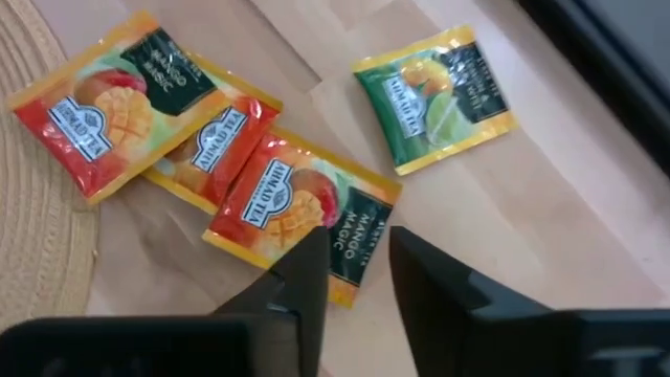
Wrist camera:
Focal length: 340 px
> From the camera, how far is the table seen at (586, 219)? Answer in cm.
~18.8 centimetres
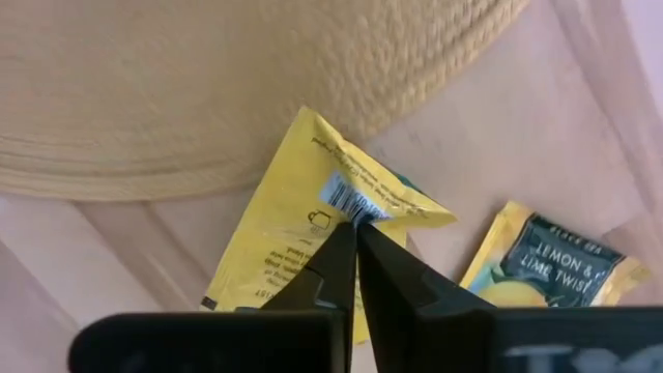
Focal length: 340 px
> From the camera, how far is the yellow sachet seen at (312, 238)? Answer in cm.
~11.4 centimetres
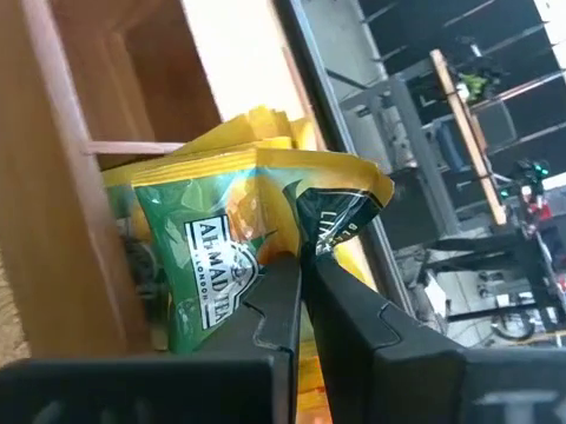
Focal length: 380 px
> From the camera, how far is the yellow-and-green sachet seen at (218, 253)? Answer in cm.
~10.7 centimetres
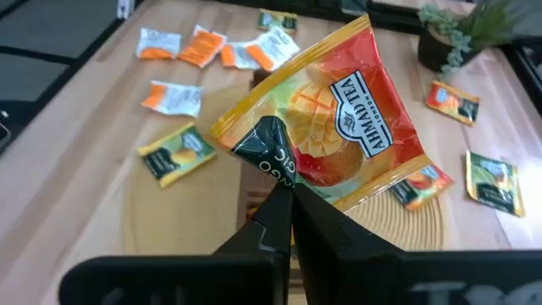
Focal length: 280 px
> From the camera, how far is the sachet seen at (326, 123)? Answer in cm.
~10.8 centimetres
